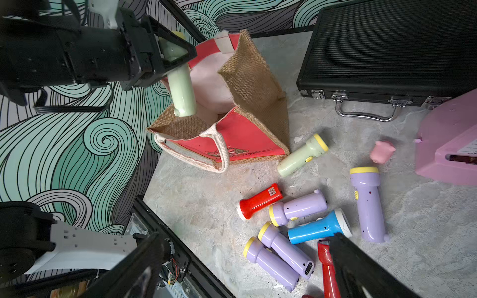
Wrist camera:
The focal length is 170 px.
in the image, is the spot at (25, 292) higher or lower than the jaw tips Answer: In the image, the spot at (25, 292) appears lower than the jaw tips.
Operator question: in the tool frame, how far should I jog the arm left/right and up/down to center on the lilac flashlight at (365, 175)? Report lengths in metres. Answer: Shift 0.225 m right and 0.095 m down.
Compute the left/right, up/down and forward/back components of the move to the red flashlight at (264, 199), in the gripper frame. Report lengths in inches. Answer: Move the gripper 2.0 in right, 8.1 in down and 10.1 in forward.
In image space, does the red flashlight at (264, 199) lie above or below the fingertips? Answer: In the photo, the red flashlight at (264, 199) is above the fingertips.
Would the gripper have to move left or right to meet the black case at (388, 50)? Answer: I'm going with right.
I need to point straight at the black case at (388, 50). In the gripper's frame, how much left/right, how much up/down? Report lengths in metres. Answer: To line the gripper up with the black case at (388, 50) in its own frame, it should move 0.283 m right and 0.101 m up.
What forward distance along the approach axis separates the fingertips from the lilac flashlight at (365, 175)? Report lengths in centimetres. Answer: Estimated 19.6 cm.
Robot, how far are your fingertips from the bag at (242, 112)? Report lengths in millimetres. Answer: I'd put it at 196 mm.
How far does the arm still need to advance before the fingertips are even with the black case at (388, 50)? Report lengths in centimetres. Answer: Still 31.4 cm.
